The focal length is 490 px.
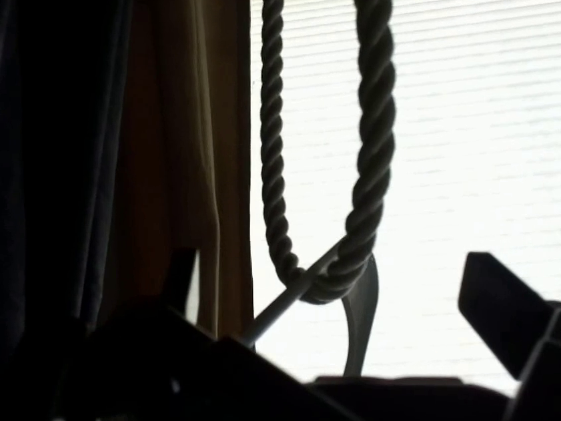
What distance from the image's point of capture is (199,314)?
2.293 ft

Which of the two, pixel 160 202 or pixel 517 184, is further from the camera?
pixel 517 184

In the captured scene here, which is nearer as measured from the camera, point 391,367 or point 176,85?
point 176,85

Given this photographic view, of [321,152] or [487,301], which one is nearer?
[487,301]

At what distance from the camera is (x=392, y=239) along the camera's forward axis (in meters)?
0.85

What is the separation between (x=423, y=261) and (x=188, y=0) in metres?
0.55

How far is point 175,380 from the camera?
0.313 ft

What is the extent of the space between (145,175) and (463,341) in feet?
1.89

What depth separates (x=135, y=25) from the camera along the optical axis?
68.9cm

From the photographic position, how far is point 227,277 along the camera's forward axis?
2.474ft

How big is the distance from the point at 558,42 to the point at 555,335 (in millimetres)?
909

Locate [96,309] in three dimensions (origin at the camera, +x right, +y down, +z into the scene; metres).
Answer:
(-0.143, 0.077, 0.369)

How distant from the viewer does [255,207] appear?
86.1 centimetres

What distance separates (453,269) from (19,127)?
2.357 feet

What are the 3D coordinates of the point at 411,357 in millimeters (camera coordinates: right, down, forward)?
(215, 243, 828)

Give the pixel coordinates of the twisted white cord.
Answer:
(375, 102)

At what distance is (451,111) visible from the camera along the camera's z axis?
86.3cm

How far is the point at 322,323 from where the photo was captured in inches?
32.53
